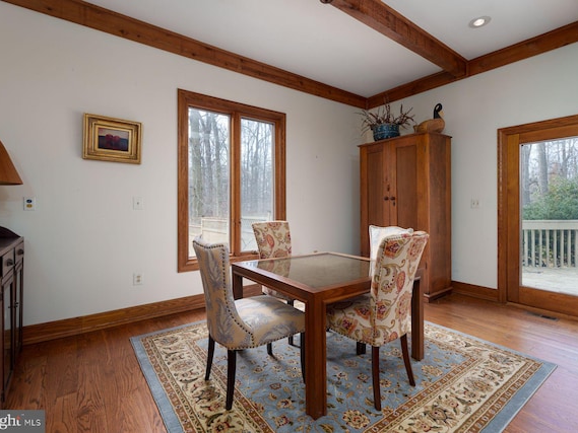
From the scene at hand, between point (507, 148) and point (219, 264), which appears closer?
point (219, 264)

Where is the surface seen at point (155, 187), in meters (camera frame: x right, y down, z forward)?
(-1.32, -0.29, 3.06)

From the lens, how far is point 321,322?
159 cm

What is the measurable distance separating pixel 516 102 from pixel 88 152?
14.0ft

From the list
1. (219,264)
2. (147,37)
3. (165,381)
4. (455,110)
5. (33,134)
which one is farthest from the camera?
(455,110)

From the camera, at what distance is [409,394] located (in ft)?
5.68

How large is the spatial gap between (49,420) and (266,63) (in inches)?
145

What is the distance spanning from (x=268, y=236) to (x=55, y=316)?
6.22ft

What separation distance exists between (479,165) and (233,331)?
3.41 m

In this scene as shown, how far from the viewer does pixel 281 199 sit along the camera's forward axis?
12.9 ft

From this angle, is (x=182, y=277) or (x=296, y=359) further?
(x=182, y=277)

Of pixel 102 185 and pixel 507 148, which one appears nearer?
pixel 102 185

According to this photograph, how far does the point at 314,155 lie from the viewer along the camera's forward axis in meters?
4.26

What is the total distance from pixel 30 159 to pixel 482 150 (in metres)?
4.46

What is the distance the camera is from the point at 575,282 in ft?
9.38

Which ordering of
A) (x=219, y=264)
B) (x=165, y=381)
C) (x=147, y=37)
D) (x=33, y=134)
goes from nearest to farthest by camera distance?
(x=219, y=264), (x=165, y=381), (x=33, y=134), (x=147, y=37)

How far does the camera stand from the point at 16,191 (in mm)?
2461

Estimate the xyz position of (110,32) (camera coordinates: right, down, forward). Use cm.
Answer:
(-160, -165, 278)

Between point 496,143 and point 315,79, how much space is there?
93.2 inches

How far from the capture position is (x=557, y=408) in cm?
160

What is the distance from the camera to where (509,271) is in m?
3.29

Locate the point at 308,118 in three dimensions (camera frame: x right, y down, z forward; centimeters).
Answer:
(27, -136, 417)

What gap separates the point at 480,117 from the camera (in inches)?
138
